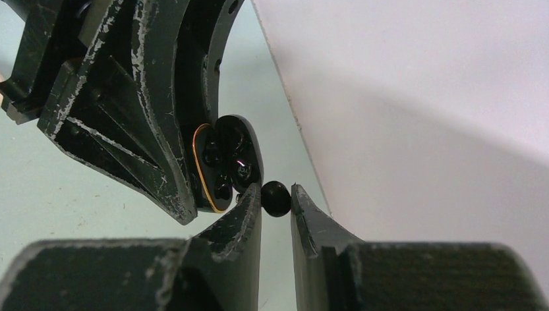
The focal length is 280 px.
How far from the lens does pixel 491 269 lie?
1.23 inches

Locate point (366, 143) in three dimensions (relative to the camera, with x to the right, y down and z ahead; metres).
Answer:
(0.222, -0.029, 0.679)

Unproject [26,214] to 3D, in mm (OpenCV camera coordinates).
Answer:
(-283, 67, 323)

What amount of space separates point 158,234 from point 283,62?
50.1 cm

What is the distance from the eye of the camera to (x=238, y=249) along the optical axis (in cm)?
6.6

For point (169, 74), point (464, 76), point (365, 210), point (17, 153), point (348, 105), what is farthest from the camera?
point (365, 210)

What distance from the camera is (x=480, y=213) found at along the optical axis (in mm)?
596

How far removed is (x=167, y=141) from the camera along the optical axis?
0.128 meters

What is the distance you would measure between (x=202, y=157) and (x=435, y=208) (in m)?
0.656

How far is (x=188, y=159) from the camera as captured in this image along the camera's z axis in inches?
5.66

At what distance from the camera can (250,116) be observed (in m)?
0.620

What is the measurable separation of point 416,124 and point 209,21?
576 mm

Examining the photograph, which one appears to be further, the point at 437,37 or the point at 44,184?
the point at 437,37

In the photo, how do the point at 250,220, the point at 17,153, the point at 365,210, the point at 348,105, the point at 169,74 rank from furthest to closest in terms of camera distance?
the point at 365,210, the point at 348,105, the point at 17,153, the point at 169,74, the point at 250,220

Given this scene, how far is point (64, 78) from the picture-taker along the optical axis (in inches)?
4.40

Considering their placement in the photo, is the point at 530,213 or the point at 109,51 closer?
the point at 109,51

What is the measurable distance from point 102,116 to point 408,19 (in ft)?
1.911

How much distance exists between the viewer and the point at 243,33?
646 millimetres

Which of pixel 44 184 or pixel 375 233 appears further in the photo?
pixel 375 233

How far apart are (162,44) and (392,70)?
1.903ft

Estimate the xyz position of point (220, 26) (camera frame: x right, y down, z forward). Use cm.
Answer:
(-2.6, -6.2, 13.7)

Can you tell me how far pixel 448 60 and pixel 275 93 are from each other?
0.370 meters

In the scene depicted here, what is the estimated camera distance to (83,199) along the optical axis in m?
0.365
